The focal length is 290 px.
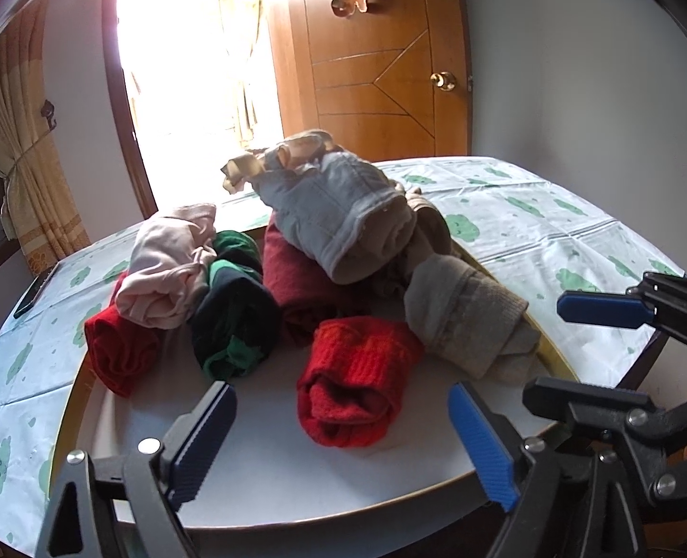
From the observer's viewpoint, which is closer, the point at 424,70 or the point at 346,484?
the point at 346,484

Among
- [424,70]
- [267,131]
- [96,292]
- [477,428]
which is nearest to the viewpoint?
[477,428]

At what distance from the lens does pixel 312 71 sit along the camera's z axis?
1.042 metres

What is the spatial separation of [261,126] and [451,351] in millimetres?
2968

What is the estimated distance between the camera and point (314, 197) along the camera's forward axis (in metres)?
0.155

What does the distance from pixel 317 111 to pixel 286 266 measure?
124.4 centimetres

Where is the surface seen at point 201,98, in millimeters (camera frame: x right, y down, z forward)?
(-1258, -1666, 2046)

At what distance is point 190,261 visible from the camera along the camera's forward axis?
16.4 cm

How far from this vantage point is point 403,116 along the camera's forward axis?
2.984 feet

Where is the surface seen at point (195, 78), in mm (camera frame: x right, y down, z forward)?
(-1286, -1819, 1891)

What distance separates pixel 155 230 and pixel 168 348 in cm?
8.4

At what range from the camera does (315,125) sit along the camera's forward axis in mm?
1215

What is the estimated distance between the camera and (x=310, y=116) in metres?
1.206

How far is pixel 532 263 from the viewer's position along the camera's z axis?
237 millimetres

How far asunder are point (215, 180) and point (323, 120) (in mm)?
1746

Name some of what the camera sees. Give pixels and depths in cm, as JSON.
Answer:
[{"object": "black-and-green roll", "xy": [235, 319], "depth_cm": 14.5}, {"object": "pink roll", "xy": [168, 271], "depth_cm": 14.4}, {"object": "bright red roll", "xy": [354, 381], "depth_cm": 11.1}, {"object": "shallow white tray", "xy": [264, 462], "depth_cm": 11.4}, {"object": "grey roll", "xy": [349, 219], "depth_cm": 14.5}]

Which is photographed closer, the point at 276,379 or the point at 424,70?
the point at 276,379

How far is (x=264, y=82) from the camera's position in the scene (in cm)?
223.2
